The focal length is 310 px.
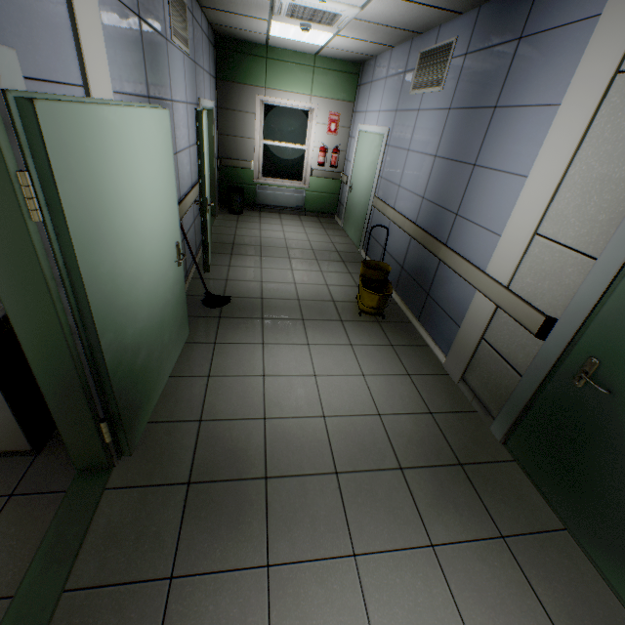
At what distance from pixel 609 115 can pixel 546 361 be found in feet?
5.31

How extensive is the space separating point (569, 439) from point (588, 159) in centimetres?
186

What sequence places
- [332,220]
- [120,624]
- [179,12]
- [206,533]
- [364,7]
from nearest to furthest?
[120,624] → [206,533] → [179,12] → [364,7] → [332,220]

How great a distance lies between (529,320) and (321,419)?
1802 millimetres

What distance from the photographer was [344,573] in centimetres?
174

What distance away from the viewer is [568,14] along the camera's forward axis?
2211 millimetres

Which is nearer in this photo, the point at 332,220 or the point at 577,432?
the point at 577,432

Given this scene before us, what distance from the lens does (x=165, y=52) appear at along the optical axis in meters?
2.94

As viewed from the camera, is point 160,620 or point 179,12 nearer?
point 160,620

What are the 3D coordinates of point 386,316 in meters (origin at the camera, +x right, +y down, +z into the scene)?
(1.00, 0.06, 4.24)

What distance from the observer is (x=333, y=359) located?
332cm

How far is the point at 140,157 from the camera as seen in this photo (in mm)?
1897

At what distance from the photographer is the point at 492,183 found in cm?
287

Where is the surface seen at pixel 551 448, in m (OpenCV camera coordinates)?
(1.70, 0.97, 2.22)

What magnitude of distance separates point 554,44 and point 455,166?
119cm

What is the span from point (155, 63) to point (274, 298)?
2.64 meters

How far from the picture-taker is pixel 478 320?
2.96 m

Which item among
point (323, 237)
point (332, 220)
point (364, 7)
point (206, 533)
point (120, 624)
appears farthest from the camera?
point (332, 220)

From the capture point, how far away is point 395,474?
229 cm

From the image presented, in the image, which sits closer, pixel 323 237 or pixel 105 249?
pixel 105 249

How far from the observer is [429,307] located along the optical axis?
12.6 feet

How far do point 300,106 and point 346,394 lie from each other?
6.83 metres

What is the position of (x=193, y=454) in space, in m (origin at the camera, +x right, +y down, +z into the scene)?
(-0.84, 1.01, 2.22)
